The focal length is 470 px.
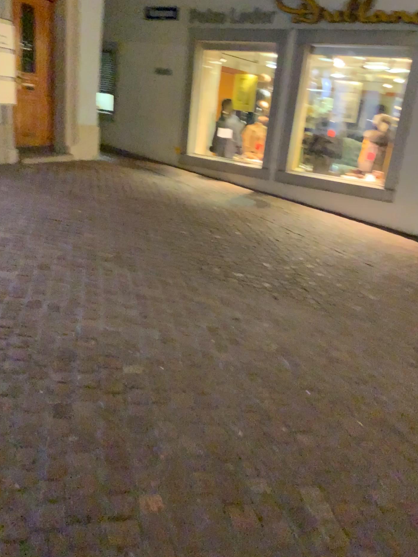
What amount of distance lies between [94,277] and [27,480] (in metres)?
1.90

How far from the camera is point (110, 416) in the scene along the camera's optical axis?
1.98 meters

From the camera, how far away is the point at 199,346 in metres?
2.74

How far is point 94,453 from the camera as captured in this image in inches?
69.2

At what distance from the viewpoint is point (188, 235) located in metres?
4.89

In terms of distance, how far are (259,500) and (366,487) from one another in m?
0.51

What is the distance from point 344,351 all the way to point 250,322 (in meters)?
0.64

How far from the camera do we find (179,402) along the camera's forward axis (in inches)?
86.2

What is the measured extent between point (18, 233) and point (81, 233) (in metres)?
0.55

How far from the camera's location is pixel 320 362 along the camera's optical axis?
9.48 feet

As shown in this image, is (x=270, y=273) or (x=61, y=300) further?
(x=270, y=273)

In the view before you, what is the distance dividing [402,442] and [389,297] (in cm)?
242

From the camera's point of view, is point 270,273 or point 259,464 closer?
point 259,464

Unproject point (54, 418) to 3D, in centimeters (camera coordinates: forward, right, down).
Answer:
(188, -61, 56)

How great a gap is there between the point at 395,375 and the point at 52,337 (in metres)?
2.07

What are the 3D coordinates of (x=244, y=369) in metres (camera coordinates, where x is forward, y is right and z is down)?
(2.61, 0.19, 0.50)

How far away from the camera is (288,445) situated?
2079mm

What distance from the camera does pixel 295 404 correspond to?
2387 millimetres

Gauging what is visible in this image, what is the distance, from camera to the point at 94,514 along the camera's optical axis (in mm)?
1516

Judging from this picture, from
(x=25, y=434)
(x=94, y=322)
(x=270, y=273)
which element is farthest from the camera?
(x=270, y=273)

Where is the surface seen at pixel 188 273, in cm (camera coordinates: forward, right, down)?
(384, -17, -4)

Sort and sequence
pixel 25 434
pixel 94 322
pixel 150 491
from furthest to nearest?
pixel 94 322 > pixel 25 434 > pixel 150 491

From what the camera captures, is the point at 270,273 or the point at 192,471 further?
the point at 270,273
